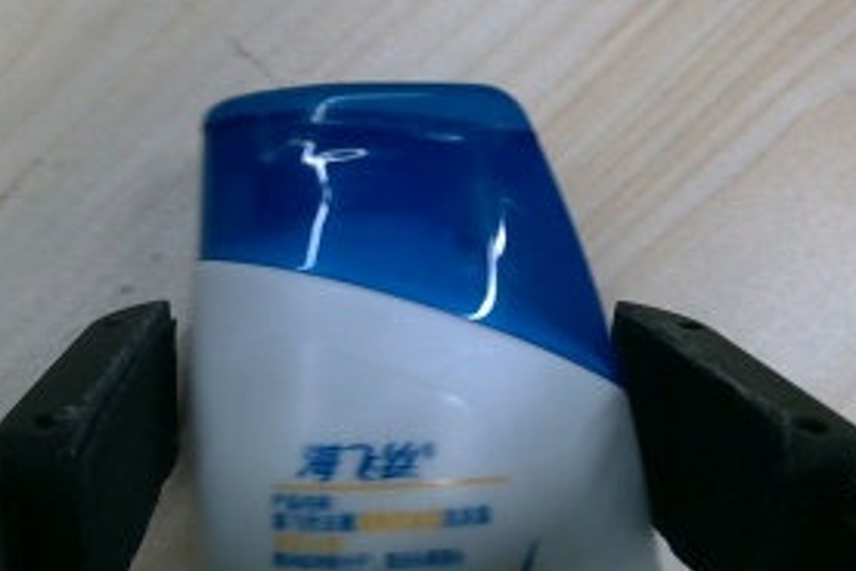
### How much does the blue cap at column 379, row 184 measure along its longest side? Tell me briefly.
Best guess, 46 mm.

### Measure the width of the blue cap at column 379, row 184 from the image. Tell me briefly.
I'd put it at 26 mm.

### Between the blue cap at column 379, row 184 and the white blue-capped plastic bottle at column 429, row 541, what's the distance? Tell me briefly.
Roughly 39 mm in a straight line.

